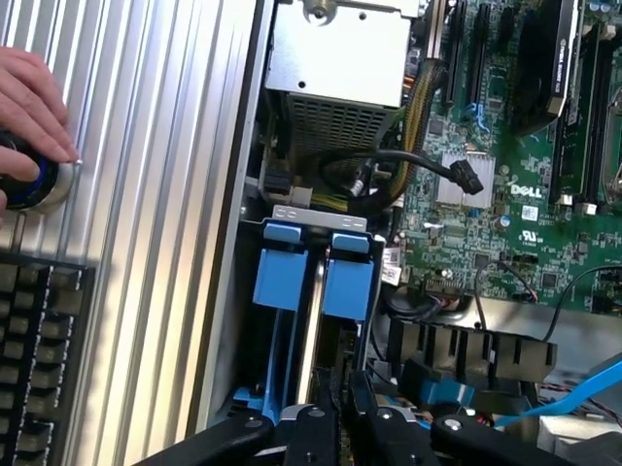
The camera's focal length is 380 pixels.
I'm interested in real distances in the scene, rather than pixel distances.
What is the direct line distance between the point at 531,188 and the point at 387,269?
Approx. 0.162 metres
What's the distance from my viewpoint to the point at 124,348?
Approx. 0.335 metres
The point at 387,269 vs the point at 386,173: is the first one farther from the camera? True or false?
False
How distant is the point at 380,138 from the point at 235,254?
Approx. 0.107 metres
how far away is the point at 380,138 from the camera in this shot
Approx. 0.216 metres
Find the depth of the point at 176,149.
Approx. 0.347 metres
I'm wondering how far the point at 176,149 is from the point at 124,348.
Approx. 0.183 metres
